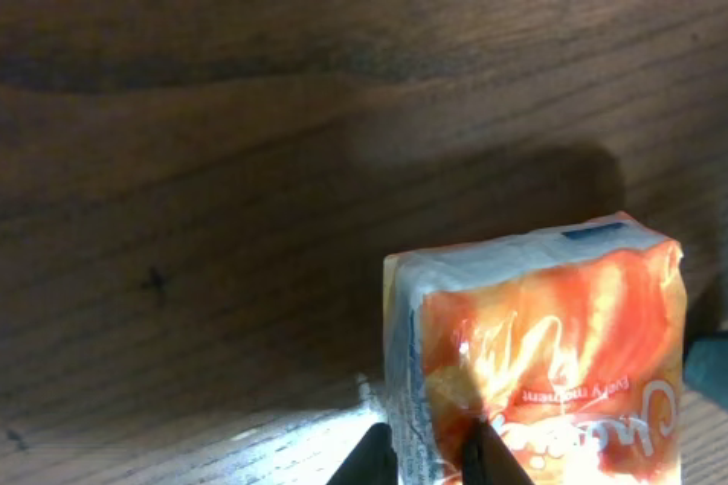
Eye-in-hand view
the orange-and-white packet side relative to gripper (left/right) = right
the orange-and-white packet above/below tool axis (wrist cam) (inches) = up 1.0
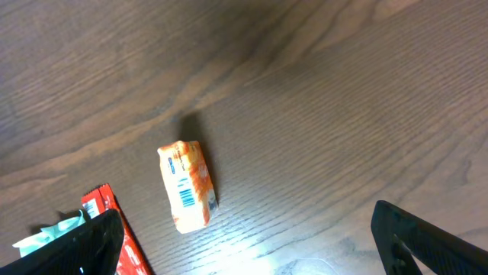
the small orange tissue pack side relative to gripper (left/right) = left
